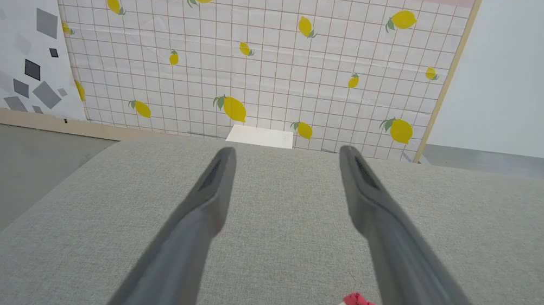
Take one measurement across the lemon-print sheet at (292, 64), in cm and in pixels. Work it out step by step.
True span ~ 126.9 cm
Opposite edges: (66, 39), (444, 82)
Apparent span = sqrt((444 - 66)**2 + (82 - 39)**2) = 380 px
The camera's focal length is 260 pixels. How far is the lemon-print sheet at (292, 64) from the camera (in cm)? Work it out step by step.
Depth = focal length * true span / apparent span = 260 * 126.9 / 380 = 86.8 cm
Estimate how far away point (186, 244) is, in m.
0.069
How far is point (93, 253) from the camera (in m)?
0.239
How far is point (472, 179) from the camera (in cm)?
41.4
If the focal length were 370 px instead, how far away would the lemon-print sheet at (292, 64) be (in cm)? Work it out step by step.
Depth = focal length * true span / apparent span = 370 * 126.9 / 380 = 123.6 cm
